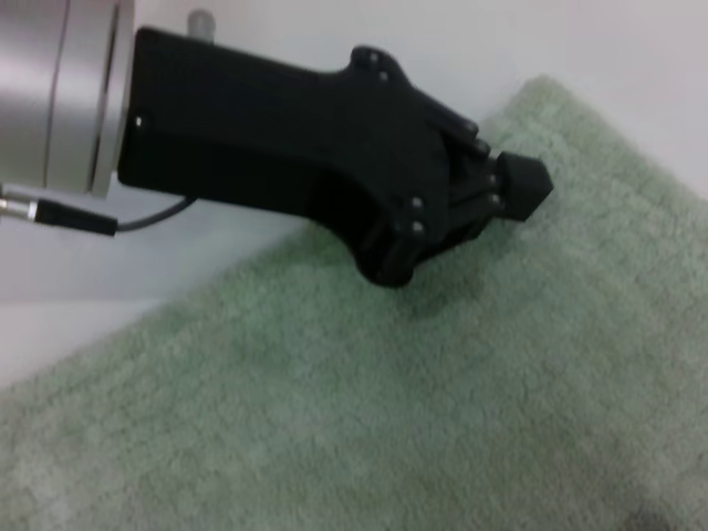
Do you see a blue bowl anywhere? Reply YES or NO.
NO.

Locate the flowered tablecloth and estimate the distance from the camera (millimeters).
I can't see the flowered tablecloth here.

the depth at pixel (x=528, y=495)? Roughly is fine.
199 mm.

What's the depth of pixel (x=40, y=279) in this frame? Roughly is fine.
245 mm.

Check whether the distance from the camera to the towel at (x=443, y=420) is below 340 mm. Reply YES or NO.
YES.

